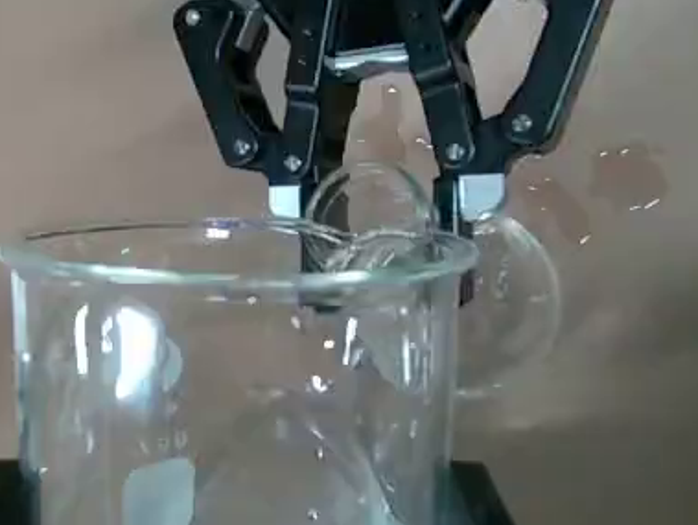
What distance separates the spot at (686, 251) from the camera?
1. 23.8 cm 2. 16.6 cm 3. 34.2 cm 4. 11.5 cm
Answer: 3.
Compare the spot at (216, 293) with the spot at (529, 39): which one is closer to the camera?
1. the spot at (529, 39) 2. the spot at (216, 293)
Answer: 2.
How much distance separates the camera from the spot at (245, 511)?
1. 14.2 cm 2. 30.2 cm
Answer: 1.
the depth at the spot at (645, 201)?
1. 21.7 cm 2. 13.4 cm 3. 35.3 cm 4. 57.4 cm
Answer: 3.
what depth is the spot at (676, 163) at
1. 35.5 cm 2. 63.2 cm
Answer: 1.
Work out how far the spot at (579, 391) is from the camera's viewpoint.
1. 17.7 cm 2. 63.3 cm 3. 33.5 cm 4. 9.4 cm
Answer: 3.
